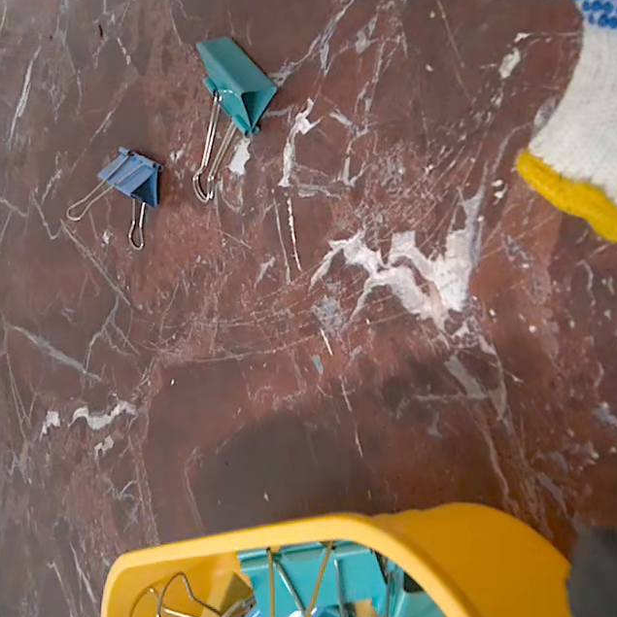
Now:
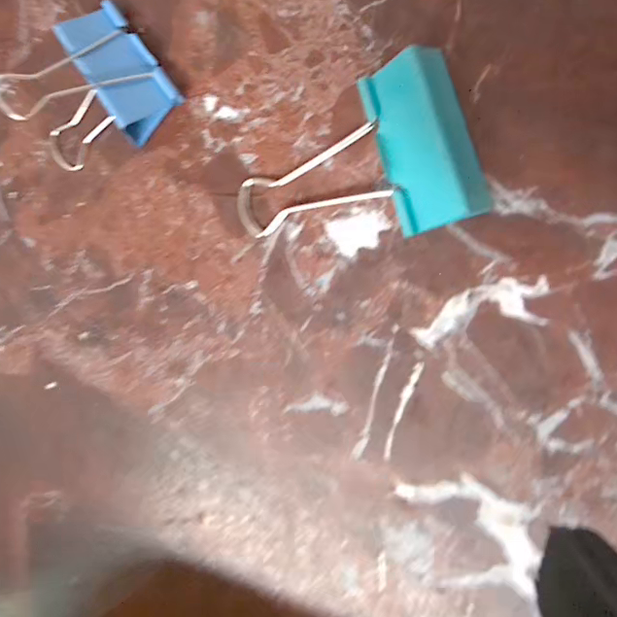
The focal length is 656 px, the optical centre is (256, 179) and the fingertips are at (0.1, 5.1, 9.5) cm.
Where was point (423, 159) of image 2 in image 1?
[224, 88]
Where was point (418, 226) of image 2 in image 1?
[254, 127]
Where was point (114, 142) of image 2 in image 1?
[148, 216]
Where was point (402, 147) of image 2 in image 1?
[220, 92]
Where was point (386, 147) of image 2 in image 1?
[224, 102]
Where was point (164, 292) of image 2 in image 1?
[192, 275]
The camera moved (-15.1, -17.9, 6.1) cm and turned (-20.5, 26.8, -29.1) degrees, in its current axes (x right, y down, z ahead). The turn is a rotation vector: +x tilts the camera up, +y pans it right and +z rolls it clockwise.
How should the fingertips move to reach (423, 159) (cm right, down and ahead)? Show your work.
Match in image 1: (224, 88)
Lens distortion: small
With the camera's turn undone = (224, 88) rotated by (20.5, -26.8, 29.1) degrees = (5, -297)
Disparity in y = -297 - 159 = -456 px
Pixels from centre = -297 - 179 = -476 px
Depth = (focal length * move down - pixels from centre * move ahead) / disparity = (656 * (-17.9) - (-476) * 6.1) / (-456) = (-11742.4 - (-2903.6)) / (-456) = -8838.8 / (-456) = 19.4 cm
Right of the camera = (x - centre x) * depth / focal length = (423 - 256) * 19.4 / 656 = 4.9 cm
Down from the camera = (y - centre y) * depth / focal length = (159 - 179) * 19.4 / 656 = -0.6 cm
Offset = (right, down, depth) - fingertips = (4.9, -0.6, 19.4) - (0.1, 5.1, 9.5) = (4.8, -5.7, 9.9) cm
Would the fingertips close on that exact spot? no
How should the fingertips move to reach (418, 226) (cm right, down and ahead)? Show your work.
Match in image 1: (254, 127)
Lens distortion: small
With the camera's turn undone = (254, 127) rotated by (20.5, -26.8, 29.1) degrees = (19, -224)
Disparity in y = -224 - 226 = -450 px
Pixels from centre = -224 - 179 = -403 px
Depth = (focal length * move down - pixels from centre * move ahead) / disparity = (656 * (-17.9) - (-403) * 6.1) / (-450) = (-11742.4 - (-2458.3)) / (-450) = -9284.1 / (-450) = 20.6 cm
Right of the camera = (x - centre x) * depth / focal length = (418 - 256) * 20.6 / 656 = 5.1 cm
Down from the camera = (y - centre y) * depth / focal length = (226 - 179) * 20.6 / 656 = 1.5 cm
Offset = (right, down, depth) - fingertips = (5.1, 1.5, 20.6) - (0.1, 5.1, 9.5) = (5.0, -3.6, 11.1) cm
Would the fingertips close on that exact spot? no
